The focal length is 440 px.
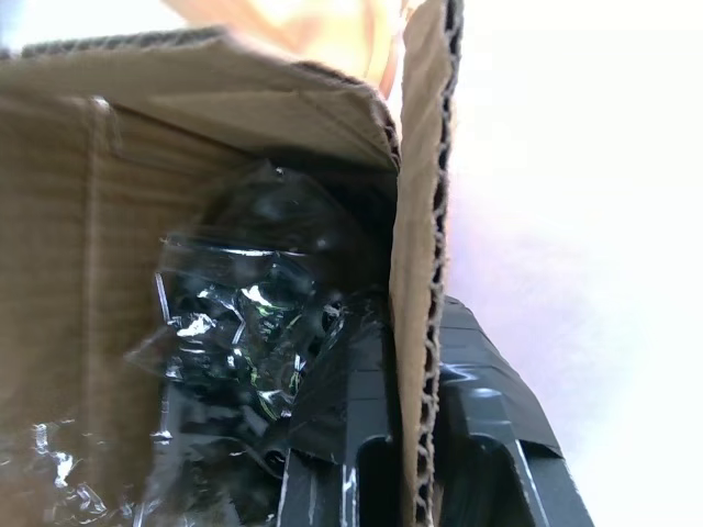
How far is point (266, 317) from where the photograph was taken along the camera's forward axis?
103mm

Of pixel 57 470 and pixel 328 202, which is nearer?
pixel 328 202

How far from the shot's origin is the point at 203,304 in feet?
0.371

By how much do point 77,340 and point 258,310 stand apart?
0.077m

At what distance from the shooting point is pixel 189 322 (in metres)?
0.115

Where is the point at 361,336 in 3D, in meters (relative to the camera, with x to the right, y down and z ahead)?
(0.002, 0.011, 0.066)

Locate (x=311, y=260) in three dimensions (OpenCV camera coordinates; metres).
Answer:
(-0.008, 0.000, 0.103)

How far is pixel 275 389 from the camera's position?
0.098m

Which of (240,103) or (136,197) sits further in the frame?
(136,197)

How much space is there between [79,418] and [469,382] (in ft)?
0.443

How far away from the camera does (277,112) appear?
7.6cm

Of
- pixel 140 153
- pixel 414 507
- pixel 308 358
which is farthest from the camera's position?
pixel 140 153

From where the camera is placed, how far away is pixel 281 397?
3.84 inches

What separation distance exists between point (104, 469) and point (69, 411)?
0.072 feet

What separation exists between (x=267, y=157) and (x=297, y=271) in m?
0.040

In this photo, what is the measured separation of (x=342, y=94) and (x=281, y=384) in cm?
6.4

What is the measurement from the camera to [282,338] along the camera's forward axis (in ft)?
0.329

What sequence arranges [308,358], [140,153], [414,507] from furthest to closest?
[140,153], [308,358], [414,507]

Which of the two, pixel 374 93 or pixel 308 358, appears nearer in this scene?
pixel 374 93

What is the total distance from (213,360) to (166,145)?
0.219 ft

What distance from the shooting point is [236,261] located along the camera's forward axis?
11.0cm

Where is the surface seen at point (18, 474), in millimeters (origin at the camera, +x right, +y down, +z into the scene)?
(-106, 69, 139)

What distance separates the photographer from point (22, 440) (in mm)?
138
